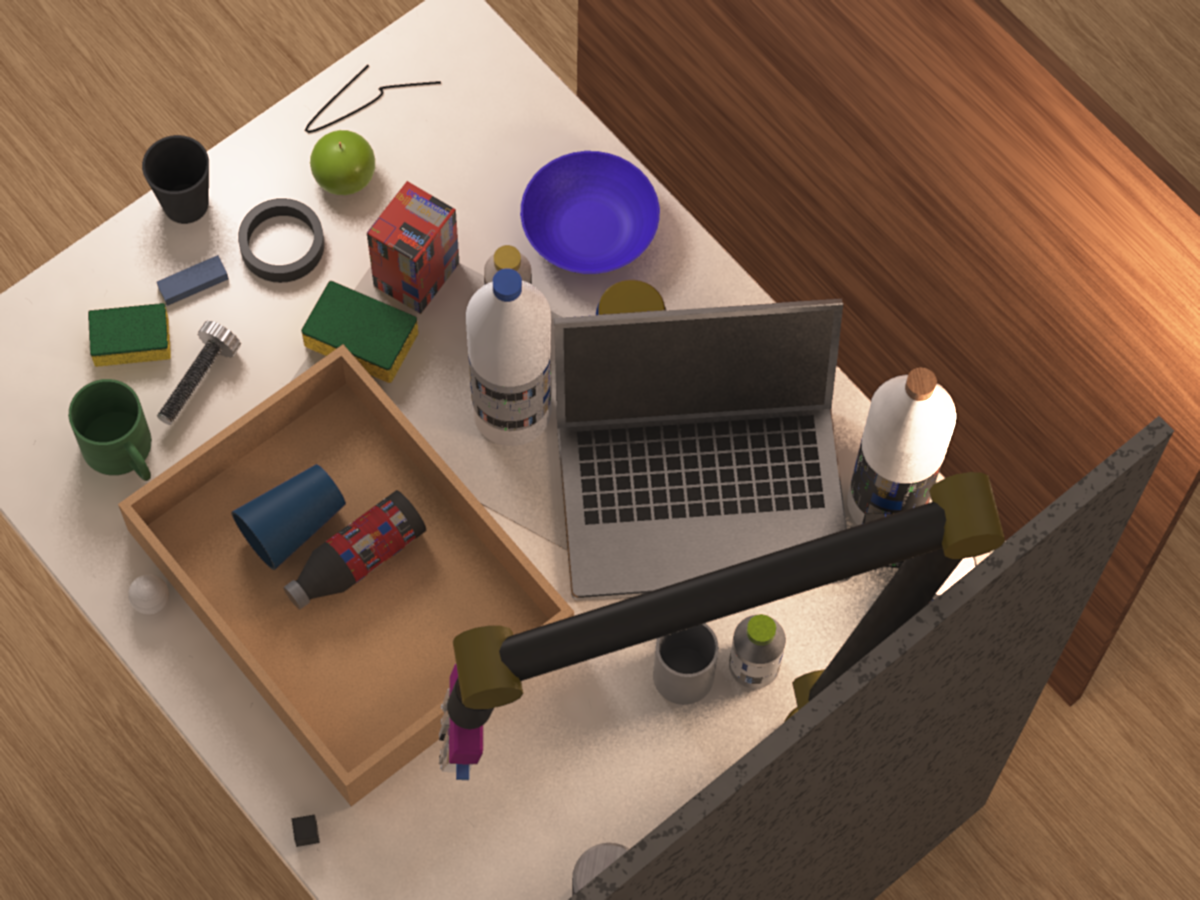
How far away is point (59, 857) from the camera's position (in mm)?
3597

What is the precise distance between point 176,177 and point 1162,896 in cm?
158.8

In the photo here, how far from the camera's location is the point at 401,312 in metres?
3.044

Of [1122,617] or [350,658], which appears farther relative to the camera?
[1122,617]

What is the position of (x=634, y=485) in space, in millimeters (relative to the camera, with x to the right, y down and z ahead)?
(38, 39, 2992)

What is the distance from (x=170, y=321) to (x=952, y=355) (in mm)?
934

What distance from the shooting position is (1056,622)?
9.503ft

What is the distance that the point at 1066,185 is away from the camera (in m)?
2.802

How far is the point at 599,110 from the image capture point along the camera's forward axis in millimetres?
3743

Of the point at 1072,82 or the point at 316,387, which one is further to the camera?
the point at 316,387

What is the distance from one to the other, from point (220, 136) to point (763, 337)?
138.2 centimetres

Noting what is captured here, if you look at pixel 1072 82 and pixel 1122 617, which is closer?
pixel 1072 82

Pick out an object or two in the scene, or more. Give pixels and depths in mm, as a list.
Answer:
- cup [179, 177]: 3135 mm
- bottle [901, 445]: 2771 mm

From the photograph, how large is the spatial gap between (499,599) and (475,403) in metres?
0.215

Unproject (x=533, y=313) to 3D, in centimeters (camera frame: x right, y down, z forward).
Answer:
(-6.8, -14.0, 279.7)

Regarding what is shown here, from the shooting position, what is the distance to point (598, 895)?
2341 mm

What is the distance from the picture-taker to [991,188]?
2.941 metres

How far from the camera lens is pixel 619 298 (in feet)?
9.735
